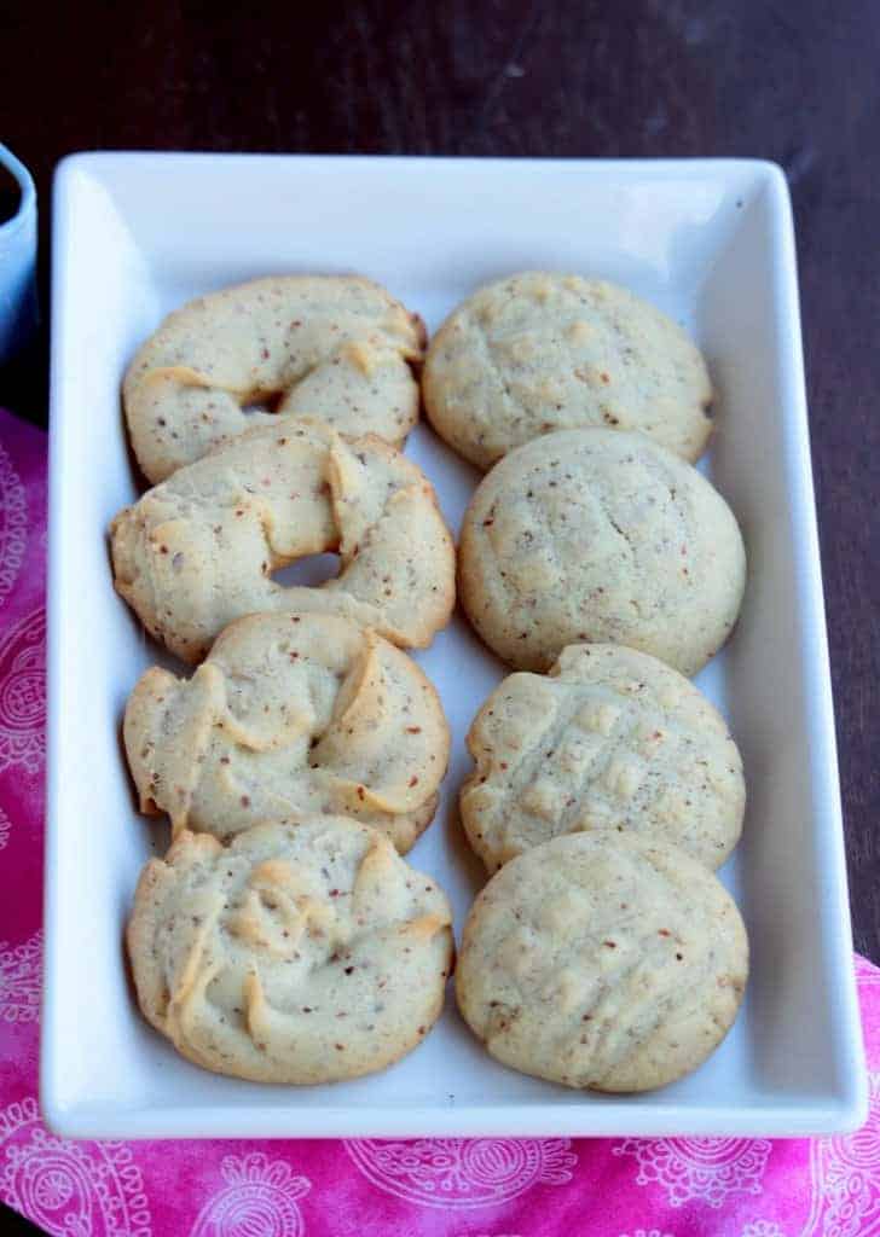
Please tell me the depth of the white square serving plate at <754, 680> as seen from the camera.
0.546 m.
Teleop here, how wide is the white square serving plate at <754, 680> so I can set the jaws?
0.162 m.
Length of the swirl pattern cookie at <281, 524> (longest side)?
0.070 m.
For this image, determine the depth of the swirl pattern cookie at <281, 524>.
0.536 m.
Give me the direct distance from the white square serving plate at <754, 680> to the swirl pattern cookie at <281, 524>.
0.106 m.
